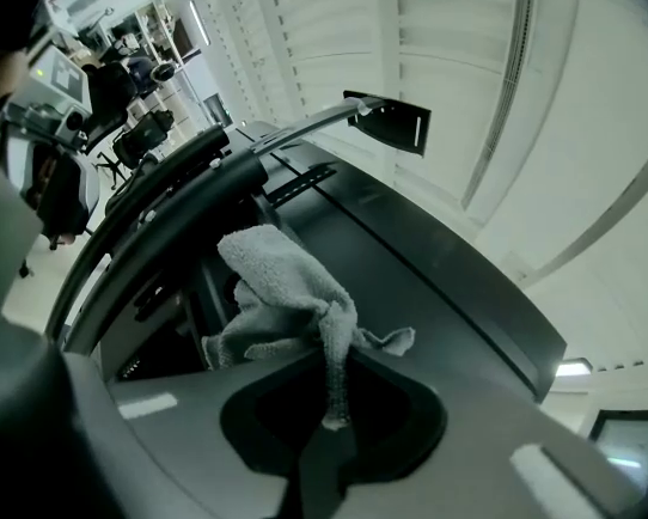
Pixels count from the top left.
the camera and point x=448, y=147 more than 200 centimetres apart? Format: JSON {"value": false}
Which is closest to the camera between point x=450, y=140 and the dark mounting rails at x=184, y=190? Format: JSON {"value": "dark mounting rails at x=184, y=190"}
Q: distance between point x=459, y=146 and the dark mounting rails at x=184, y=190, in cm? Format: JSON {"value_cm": 165.0}
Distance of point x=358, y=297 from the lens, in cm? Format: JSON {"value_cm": 20.2}
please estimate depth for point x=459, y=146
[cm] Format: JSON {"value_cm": 101.5}
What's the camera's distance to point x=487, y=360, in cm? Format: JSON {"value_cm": 14.4}
